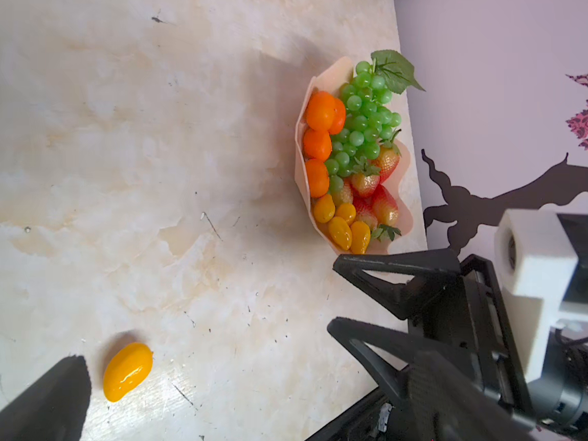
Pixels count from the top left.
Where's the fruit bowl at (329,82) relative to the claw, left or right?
right
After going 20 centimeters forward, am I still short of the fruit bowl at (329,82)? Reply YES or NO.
YES
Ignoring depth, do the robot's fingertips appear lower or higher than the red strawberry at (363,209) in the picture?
lower
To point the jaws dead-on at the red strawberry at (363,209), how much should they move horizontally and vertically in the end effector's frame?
right 15.1 centimeters, then down 13.9 centimeters
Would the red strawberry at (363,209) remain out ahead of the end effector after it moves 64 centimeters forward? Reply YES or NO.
NO
